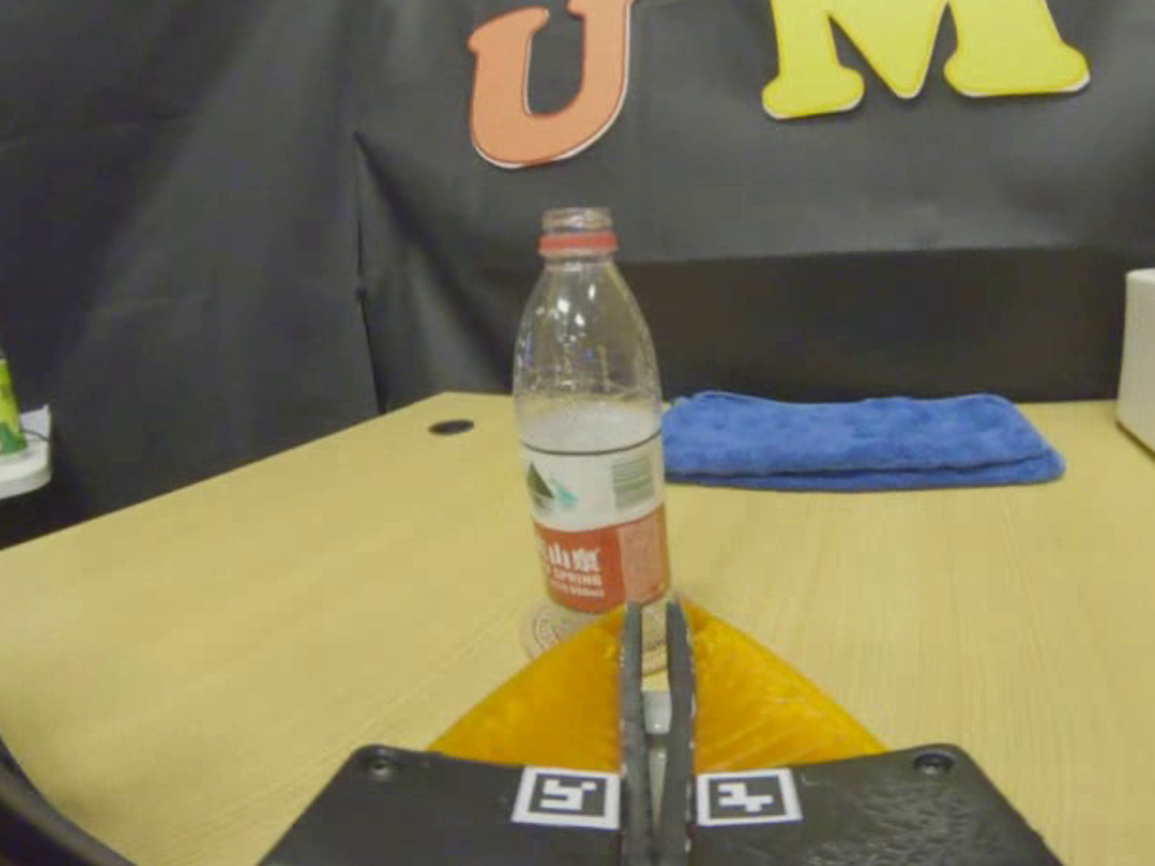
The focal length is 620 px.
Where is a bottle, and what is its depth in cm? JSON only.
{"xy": [584, 351], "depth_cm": 24.0}
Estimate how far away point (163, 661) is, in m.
0.24
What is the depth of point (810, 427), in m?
0.54
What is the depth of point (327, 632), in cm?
29.4
